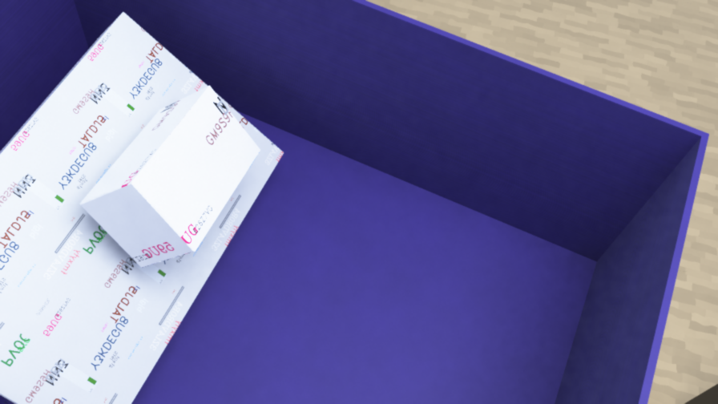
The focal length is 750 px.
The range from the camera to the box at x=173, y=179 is 56 cm.
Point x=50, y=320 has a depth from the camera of 57 cm.
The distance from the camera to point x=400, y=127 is 71 cm.
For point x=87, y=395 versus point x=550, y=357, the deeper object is point x=550, y=357.
